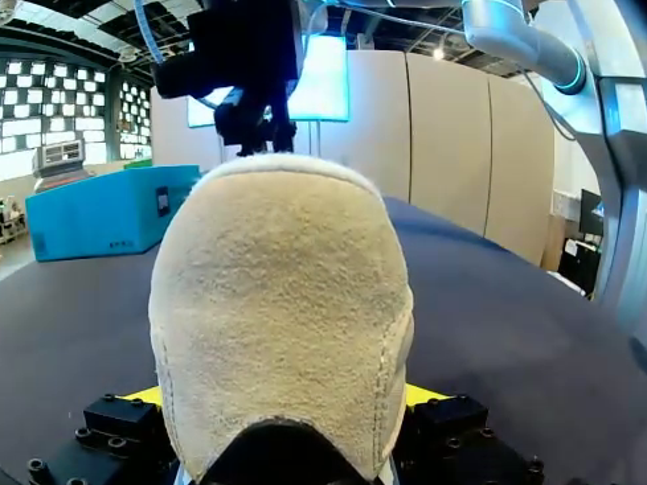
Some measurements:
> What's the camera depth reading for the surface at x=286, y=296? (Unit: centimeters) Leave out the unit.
5.9
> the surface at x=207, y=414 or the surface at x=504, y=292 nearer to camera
surface at x=207, y=414
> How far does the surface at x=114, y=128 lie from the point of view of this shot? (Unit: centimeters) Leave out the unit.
452.8
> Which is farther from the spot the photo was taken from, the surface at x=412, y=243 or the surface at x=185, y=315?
surface at x=412, y=243
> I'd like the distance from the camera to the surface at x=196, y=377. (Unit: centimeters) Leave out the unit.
5.5
